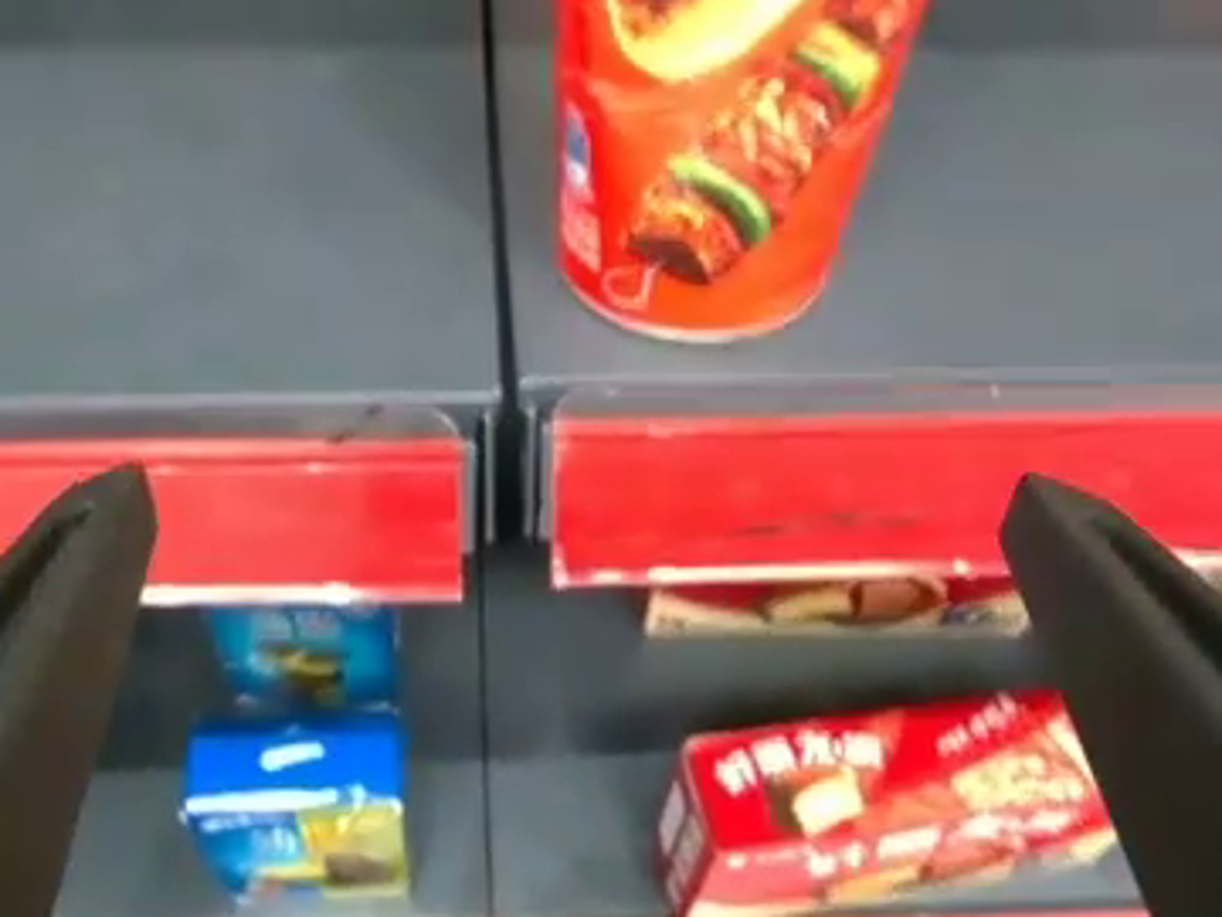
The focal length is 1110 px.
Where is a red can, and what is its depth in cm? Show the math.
Position in the image: (734, 117)
Opposite edges: (565, 134), (877, 134)
Size in pixels = 877 - 565 = 312 px
Real size ≈ 6.0 cm
Depth = focal length * real size / size in pixels = 1110 * 6.0 / 312 = 21.3 cm
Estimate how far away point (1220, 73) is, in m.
0.30
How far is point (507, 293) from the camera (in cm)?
26.2
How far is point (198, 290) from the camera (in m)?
0.26
